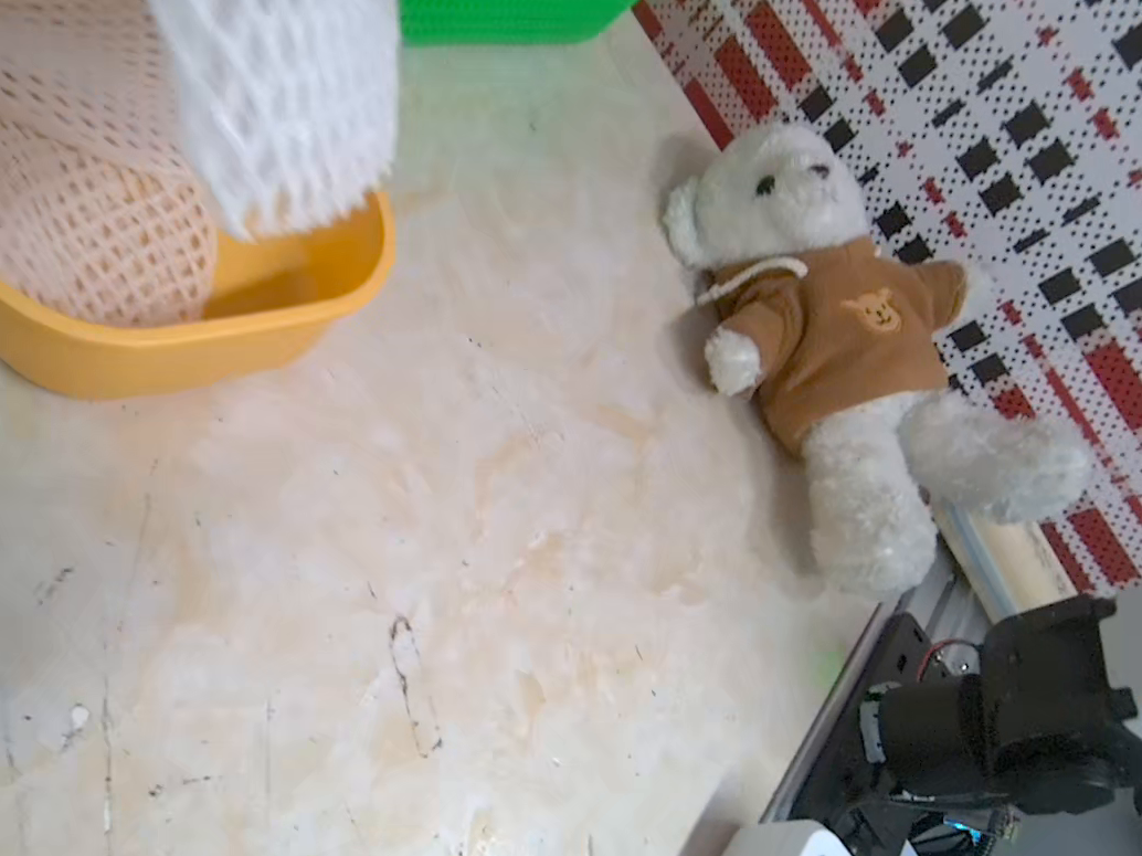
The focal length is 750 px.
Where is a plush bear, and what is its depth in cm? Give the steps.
Position in the image: (828, 313)
Endpoints: (739, 138), (949, 502)
Size in pixels = √((949 − 739)² + (502 − 138)²) = 420 px
Real size ≈ 27.0 cm
Depth = focal length × real size ÷ size in pixels = 750 × 27.0 ÷ 420 = 48.2 cm
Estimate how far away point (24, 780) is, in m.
0.24
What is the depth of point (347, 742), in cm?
30.1
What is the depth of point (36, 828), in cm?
24.0
